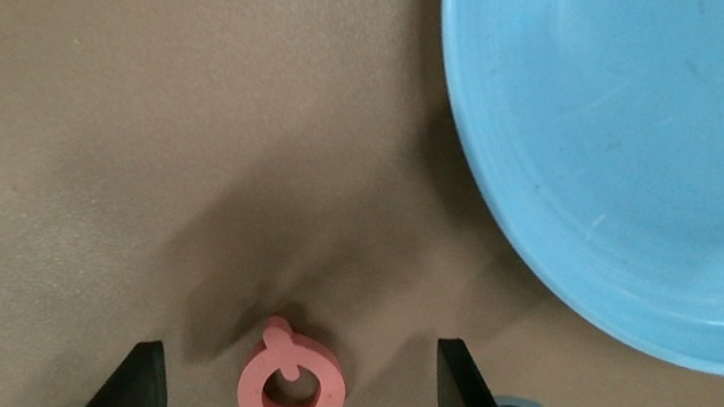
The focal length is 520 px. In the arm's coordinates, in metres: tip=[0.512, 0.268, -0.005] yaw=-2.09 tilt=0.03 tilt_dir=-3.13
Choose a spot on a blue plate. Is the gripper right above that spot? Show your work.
Blue plate: pixel (613, 109)
Going straight down, the gripper lands at: (300, 353)
Gap right in the image ≈ 0.093 m
Gap up in the image ≈ 0.076 m
Image right, in the arm's axes = (cos(yaw), sin(yaw)) = (cos(-2.09), sin(-2.09)) = (-0.496, -0.868)
Image up, in the arm's axes = (-sin(yaw), cos(yaw)) = (0.868, -0.496)
Move = gap right · image right + gap up · image up = 0.093 · (-0.496, -0.868) + 0.076 · (0.868, -0.496) = (0.020, -0.118) m
New position = tip + move = (0.512, 0.268) + (0.020, -0.118) = (0.532, 0.150) m
Distance to move = √(0.020² + (-0.118)²) = 0.120 m
Lined up (within 0.02 m)? 0.120 ≥ 0.02, so no
